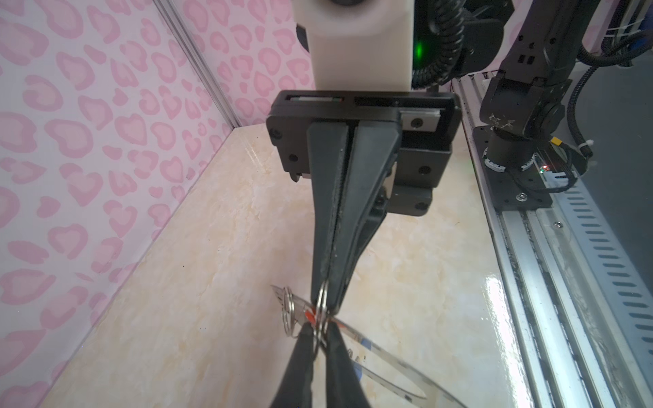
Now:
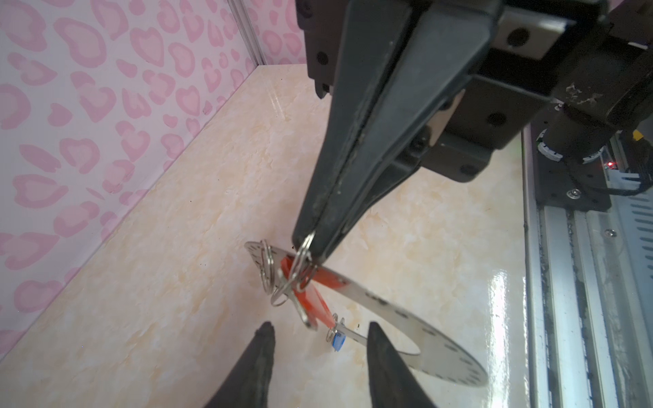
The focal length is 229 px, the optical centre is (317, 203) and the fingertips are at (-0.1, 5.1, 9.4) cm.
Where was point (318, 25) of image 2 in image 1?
[287, 141]
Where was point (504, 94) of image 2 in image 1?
[422, 154]
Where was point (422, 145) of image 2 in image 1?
[382, 199]
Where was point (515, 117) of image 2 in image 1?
[435, 166]
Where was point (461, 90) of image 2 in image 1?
[394, 163]
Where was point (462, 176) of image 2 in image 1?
[418, 212]
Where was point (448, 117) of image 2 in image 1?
[392, 178]
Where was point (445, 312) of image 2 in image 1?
[441, 325]
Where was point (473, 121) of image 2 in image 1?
[411, 174]
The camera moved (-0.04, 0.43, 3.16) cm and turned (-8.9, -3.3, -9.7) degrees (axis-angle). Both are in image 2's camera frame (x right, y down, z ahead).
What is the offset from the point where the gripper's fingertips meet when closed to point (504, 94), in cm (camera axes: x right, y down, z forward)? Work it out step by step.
Same point in image 1: (422, 154)
Lens distortion: small
With the camera's turn undone = (422, 154) rotated by (8.9, 3.3, 9.7) degrees = (454, 135)
Shift in x = 454 - 504 = -50 px
Pixels from centre = 454 - 317 = 137 px
Depth = (focal length × move right - pixels from centre × move ahead) / shift = (229 × (-0.04) - 137 × 3.16) / (-50) = (-9.16 - 432.92) / (-50) = -442.08 / (-50) = 8.8 cm
Right of the camera ≈ 7.3 cm
Down from the camera ≈ -4.0 cm
Offset = (right, down, depth) - fingertips = (7.3, -4.0, 8.8) - (-0.1, 5.1, 9.4) = (7.4, -9.1, -0.6) cm
Between the fingers? no
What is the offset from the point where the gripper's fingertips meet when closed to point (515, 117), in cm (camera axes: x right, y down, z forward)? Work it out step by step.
Same point in image 1: (435, 166)
Lens distortion: small
With the camera's turn undone = (435, 166) rotated by (8.9, 3.3, 9.7) degrees = (464, 150)
Shift in x = 464 - 515 = -51 px
Pixels from centre = 464 - 317 = 147 px
Depth = (focal length × move right - pixels from centre × move ahead) / shift = (229 × (-0.04) - 147 × 3.16) / (-51) = (-9.16 - 464.52) / (-51) = -473.68 / (-51) = 9.3 cm
Right of the camera ≈ 8.0 cm
Down from the camera ≈ -3.3 cm
Offset = (right, down, depth) - fingertips = (8.0, -3.3, 9.3) - (-0.1, 5.1, 9.4) = (8.1, -8.4, -0.1) cm
Between the fingers? no
